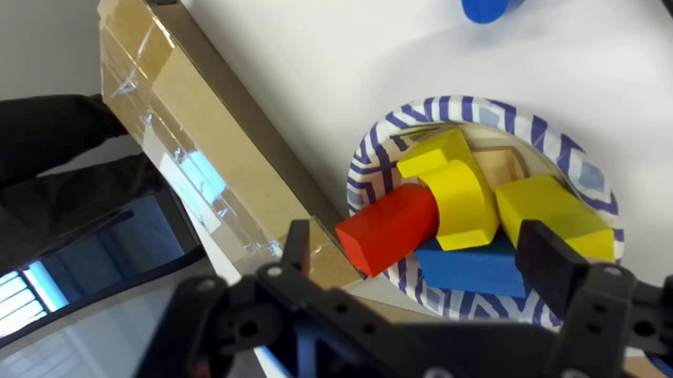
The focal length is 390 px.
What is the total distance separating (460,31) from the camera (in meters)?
0.204

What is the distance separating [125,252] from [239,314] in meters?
3.546

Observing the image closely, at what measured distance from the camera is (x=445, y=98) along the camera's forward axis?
0.189 metres

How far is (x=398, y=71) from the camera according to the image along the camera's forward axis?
9.21 inches

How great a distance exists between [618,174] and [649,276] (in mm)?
62

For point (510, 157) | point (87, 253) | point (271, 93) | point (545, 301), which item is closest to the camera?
point (545, 301)

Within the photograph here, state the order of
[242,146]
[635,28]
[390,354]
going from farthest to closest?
[242,146] → [635,28] → [390,354]

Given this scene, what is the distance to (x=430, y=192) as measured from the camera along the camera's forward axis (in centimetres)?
23.3

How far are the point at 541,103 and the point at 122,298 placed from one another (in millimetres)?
702

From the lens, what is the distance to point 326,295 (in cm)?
9.7

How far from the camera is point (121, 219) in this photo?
282.4cm

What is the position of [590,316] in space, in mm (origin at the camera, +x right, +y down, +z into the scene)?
(58, 29, 89)

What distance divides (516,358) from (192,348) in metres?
0.071

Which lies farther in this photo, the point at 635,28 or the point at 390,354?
the point at 635,28

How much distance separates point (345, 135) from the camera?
0.280 m

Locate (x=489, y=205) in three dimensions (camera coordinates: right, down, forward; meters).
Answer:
(0.084, 0.009, 0.216)

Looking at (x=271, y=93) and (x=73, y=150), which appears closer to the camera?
(x=271, y=93)

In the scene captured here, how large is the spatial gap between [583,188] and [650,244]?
0.067 meters

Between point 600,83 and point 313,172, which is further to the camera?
point 313,172

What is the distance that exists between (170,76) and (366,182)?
0.149 m

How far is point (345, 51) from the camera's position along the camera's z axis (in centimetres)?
24.8

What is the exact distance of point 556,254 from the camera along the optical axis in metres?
0.132

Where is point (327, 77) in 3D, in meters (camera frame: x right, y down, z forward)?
(-0.008, -0.077, 0.265)
